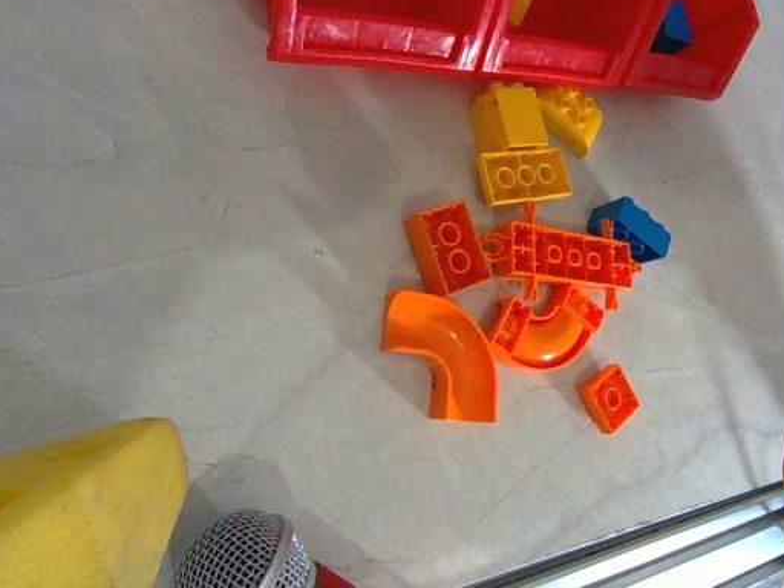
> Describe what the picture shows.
Orange, yellow and blue toy building blocks lie on a pale marbled surface below a red bin, with a yellow object and a microphone-like metal mesh head at the lower left.
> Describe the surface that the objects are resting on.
They are on a pale grey, marble-like surface with faint veins.
> Could you estimate how far the spot near (567, 254) is from the fingertips of the gripper? Round it. Tell me briefly.
11 in, roughly.
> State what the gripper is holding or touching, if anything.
Nothing
